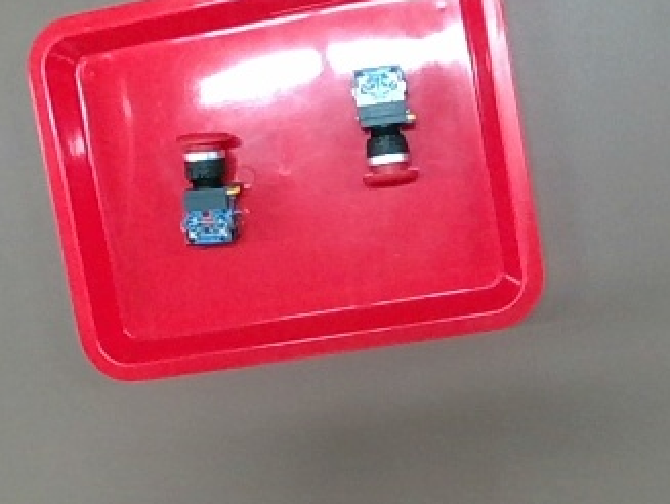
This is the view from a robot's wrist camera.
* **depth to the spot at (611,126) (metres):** 0.550
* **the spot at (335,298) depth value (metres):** 0.582
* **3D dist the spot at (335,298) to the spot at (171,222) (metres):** 0.133
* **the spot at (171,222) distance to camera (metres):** 0.586
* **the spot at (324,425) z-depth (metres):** 0.594
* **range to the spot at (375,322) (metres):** 0.565
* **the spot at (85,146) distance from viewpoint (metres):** 0.582
